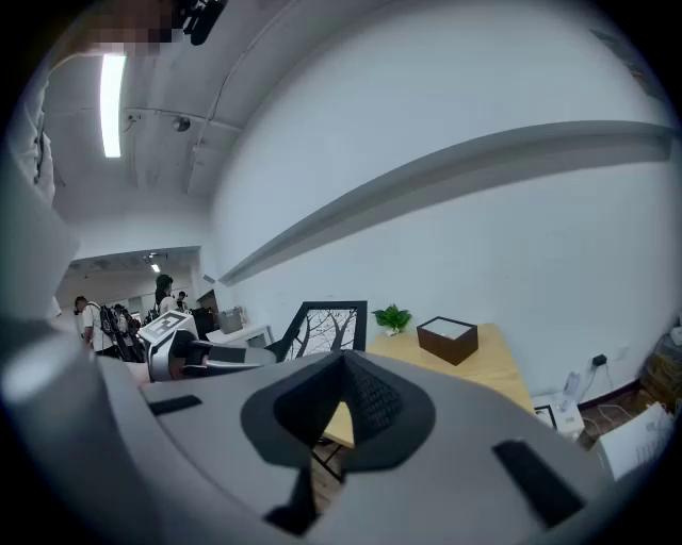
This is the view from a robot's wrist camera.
<question>Is the point at (258, 218) nearer the camera than the point at (218, 168), or is it the reverse?</question>
<answer>The point at (258, 218)</answer>
<question>Is the point at (303, 363) less than 0.03 m out from the lens? Write 1 for yes and 0 for no.</question>
<answer>0</answer>
<question>Is the camera more than 1.6 m away from the point at (375, 188)? Write 1 for yes and 0 for no.</question>
<answer>0</answer>
<question>Could you tell me how far apart the point at (258, 218) and the point at (338, 277) really are in m? Round it.</question>
<answer>Approximately 0.86 m</answer>
<question>Which is at a greater distance from the camera, the point at (348, 223) or the point at (295, 284)?</question>
<answer>The point at (295, 284)</answer>
